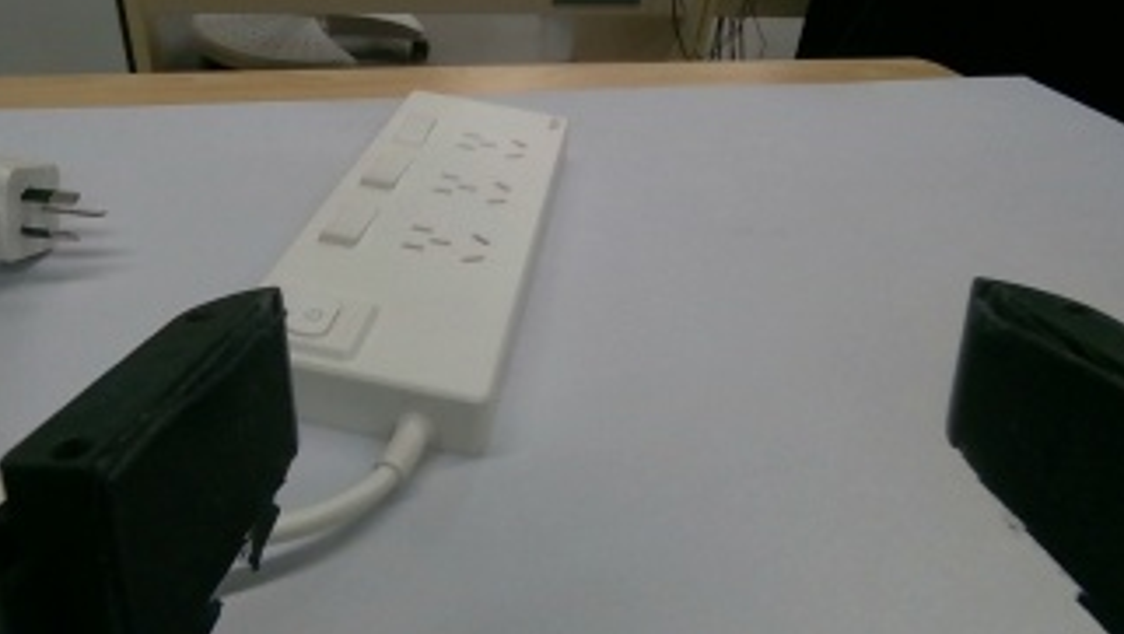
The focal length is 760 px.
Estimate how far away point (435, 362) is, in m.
0.240
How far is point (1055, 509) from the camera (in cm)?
7.8
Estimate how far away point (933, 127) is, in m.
0.531
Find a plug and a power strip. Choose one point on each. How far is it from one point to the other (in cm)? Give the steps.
Plug: pixel (5, 180), depth ≈ 25.8 cm
Power strip: pixel (400, 271), depth ≈ 27.4 cm
Offset across the image ≈ 13.6 cm
Depth offset = 27.4 - 25.8 = 1.6 cm
Straight-line distance = √(offset across the image² + depth offset²) = √(13.6² + 1.6²) = 13.7 cm
